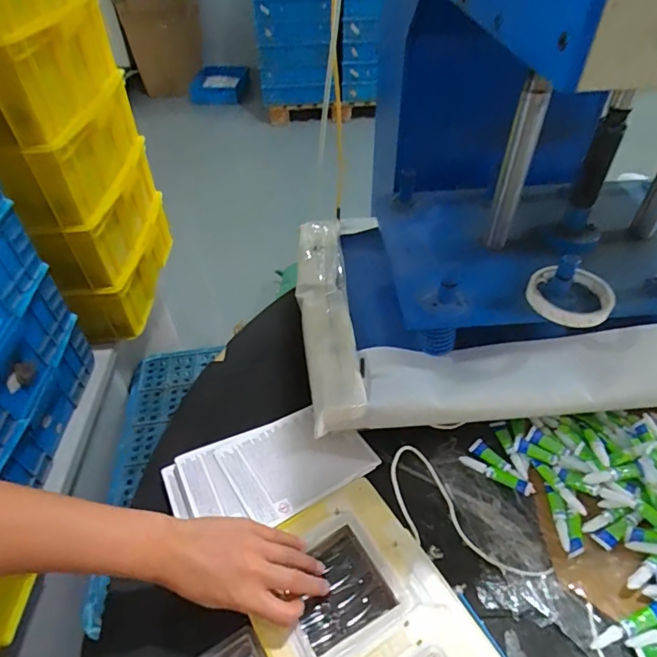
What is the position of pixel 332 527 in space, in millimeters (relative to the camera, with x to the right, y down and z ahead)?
(5, 205, 482)

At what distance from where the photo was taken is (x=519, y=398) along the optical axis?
1.773ft

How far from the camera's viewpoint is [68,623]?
33.34 inches

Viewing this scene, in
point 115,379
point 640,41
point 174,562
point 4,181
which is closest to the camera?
point 640,41

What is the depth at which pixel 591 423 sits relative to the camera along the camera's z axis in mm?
575

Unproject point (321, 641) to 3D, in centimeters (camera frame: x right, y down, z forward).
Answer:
(-0.6, 27.4, 40.9)

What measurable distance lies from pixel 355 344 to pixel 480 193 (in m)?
0.312

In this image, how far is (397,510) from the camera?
0.524 metres

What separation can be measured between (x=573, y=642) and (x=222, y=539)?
33.8cm

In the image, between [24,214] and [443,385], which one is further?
[24,214]

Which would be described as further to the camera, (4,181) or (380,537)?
(4,181)

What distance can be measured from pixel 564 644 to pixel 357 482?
23.7cm

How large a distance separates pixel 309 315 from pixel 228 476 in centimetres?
23.9

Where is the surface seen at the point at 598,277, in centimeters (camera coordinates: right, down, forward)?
(32.1, -6.1, 55.6)

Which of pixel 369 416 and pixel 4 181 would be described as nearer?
pixel 369 416

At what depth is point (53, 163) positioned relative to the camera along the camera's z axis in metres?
0.703

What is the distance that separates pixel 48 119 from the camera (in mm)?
803

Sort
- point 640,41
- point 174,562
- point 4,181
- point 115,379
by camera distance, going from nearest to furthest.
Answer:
point 640,41 < point 174,562 < point 4,181 < point 115,379

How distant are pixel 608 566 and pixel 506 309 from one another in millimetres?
282

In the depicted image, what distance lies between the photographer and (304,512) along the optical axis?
1.627ft

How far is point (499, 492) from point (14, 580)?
627 mm

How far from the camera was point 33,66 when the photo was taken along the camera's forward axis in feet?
2.268

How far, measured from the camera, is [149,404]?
103.6 centimetres
